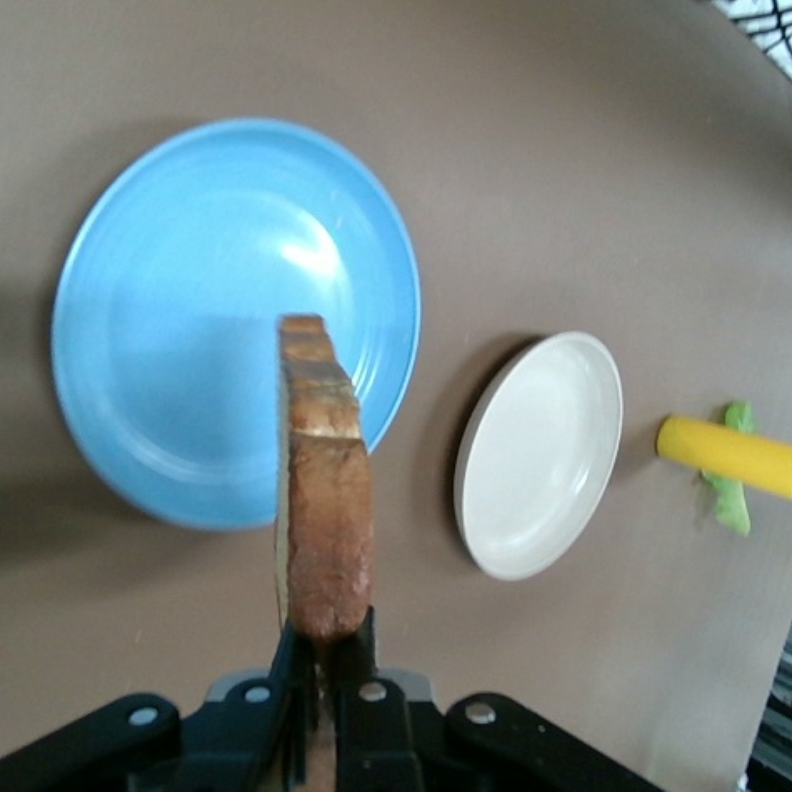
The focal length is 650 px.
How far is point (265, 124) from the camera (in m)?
0.308
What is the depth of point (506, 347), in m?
0.492
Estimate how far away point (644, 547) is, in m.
0.747
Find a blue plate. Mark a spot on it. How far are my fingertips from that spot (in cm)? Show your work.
Where the fingertips would meet: pixel (330, 642), depth ≈ 16.4 cm
Blue plate: pixel (244, 224), depth ≈ 32.3 cm
Ahead = object depth - fingertip depth = 32.3 - 16.4 = 15.9 cm
Right of the fingertips ≈ -5.3 cm
Down from the fingertips ≈ -15.0 cm
Straight-line distance = √(ahead² + right² + down²) = √(15.9² + (-5.3)² + (-15.0)²) = 22.5 cm
